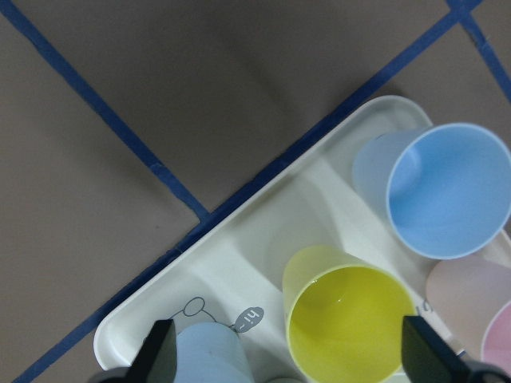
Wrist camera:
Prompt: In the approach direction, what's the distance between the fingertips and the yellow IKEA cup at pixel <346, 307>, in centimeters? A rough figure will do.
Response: Approximately 11 centimeters.

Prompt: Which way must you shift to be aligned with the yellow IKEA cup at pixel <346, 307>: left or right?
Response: My answer: right.

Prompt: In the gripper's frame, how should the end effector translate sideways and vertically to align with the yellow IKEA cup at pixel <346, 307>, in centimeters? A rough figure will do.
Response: Move the gripper 5 centimeters to the right and 4 centimeters down.

